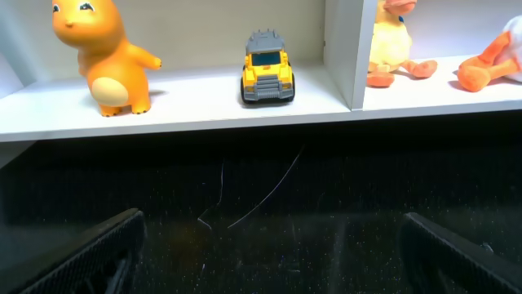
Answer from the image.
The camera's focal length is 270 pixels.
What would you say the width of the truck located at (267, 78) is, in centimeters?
5.3 cm
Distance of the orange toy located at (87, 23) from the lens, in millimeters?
250 mm
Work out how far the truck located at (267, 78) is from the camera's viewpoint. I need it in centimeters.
28.5 cm
